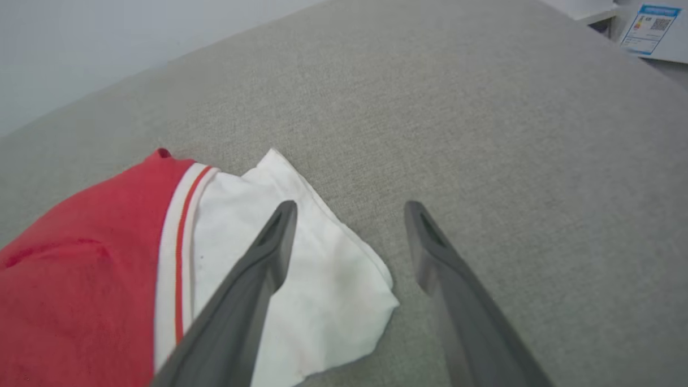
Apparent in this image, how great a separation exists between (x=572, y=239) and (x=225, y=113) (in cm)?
26.0

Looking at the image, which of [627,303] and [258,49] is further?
[258,49]

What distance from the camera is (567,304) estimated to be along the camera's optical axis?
121 millimetres

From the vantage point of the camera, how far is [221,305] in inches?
2.63

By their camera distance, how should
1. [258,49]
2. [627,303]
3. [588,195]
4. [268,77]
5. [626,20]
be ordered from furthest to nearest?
[626,20], [258,49], [268,77], [588,195], [627,303]

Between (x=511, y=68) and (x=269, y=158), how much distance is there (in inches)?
7.65

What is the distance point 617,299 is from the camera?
0.117m

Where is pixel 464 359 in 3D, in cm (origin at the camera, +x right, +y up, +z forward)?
(2.8, -3.8, 6.2)

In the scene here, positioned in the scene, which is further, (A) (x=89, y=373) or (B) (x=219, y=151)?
(B) (x=219, y=151)

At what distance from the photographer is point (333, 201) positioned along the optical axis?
0.173 m

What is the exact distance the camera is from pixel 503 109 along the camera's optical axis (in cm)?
18.6

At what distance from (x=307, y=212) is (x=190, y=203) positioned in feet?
0.233

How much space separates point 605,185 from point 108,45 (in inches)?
26.42

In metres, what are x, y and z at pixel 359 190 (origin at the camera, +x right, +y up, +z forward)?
(0.010, 0.002, 0.174)

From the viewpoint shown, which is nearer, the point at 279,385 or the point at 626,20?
the point at 279,385

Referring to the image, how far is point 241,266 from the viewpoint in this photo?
0.077 meters

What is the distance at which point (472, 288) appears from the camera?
7.4 cm

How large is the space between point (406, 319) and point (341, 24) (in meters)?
0.298

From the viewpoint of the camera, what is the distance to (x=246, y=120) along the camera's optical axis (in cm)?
23.1

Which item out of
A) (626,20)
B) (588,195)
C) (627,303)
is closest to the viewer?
(627,303)

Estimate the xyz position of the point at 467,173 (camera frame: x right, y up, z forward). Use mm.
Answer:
(74, 12, 165)

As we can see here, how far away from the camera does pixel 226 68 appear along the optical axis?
293 mm

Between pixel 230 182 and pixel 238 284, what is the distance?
0.118 meters
